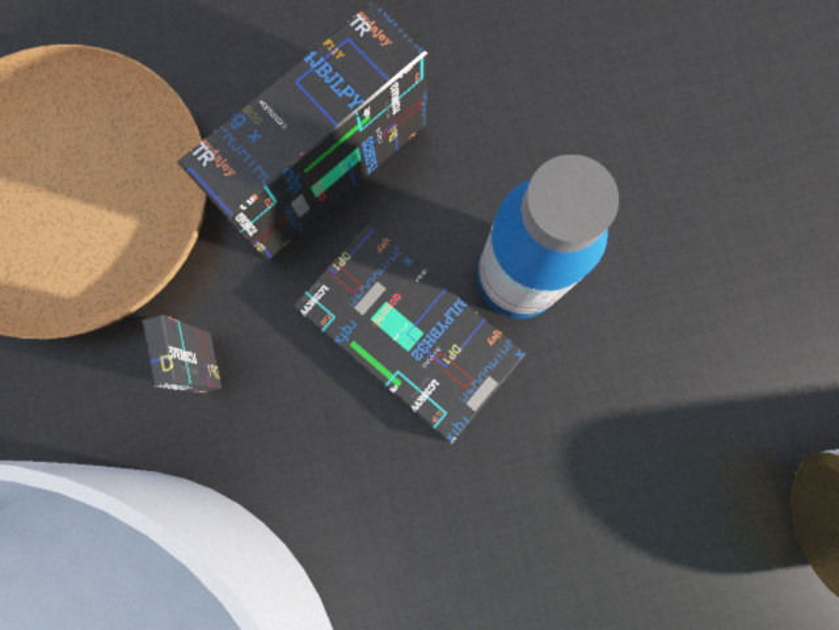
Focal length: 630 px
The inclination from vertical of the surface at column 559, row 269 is 20°.
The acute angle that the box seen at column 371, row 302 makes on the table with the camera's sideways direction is 41°.
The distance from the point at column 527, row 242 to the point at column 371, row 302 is 10.2 centimetres.
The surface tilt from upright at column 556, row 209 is 90°.
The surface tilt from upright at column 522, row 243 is 20°.
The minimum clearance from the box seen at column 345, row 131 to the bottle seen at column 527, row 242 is 7.1 centimetres.
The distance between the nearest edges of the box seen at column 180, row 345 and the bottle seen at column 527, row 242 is 13.7 centimetres.
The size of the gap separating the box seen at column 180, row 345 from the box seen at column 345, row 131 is 4.7 centimetres.
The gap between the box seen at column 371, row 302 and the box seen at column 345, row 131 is 2.4 centimetres.
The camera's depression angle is 81°.
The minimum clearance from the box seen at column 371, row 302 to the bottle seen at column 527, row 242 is 1.0 centimetres.
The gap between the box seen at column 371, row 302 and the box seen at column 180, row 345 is 4.6 centimetres.
